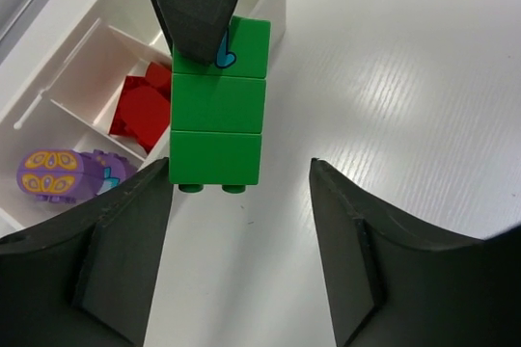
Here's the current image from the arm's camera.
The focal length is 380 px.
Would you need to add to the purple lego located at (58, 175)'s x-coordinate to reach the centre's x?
yes

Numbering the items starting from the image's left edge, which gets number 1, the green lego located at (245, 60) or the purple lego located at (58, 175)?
the purple lego

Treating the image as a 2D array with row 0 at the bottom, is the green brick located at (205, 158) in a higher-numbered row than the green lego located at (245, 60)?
no

